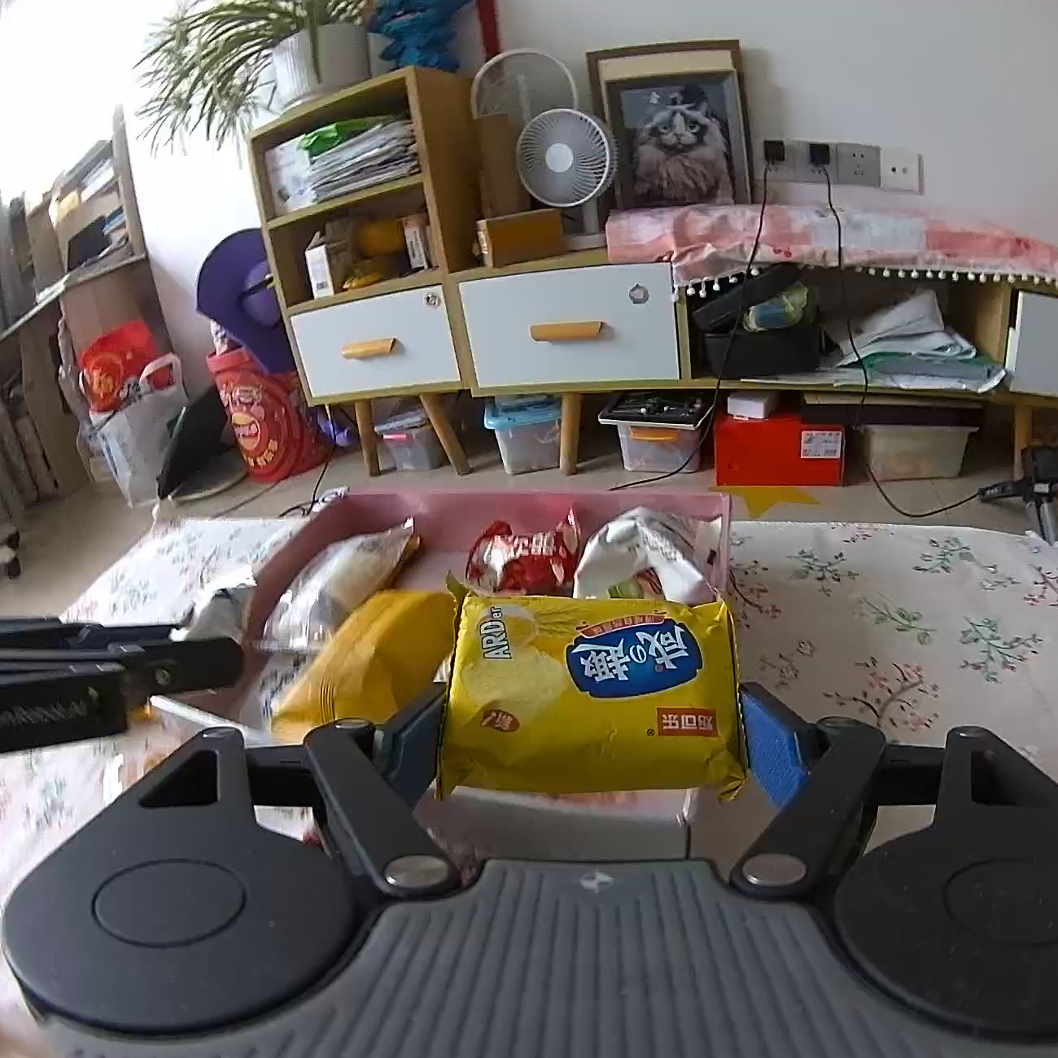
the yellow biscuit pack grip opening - 41 mm
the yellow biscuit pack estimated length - 60 mm
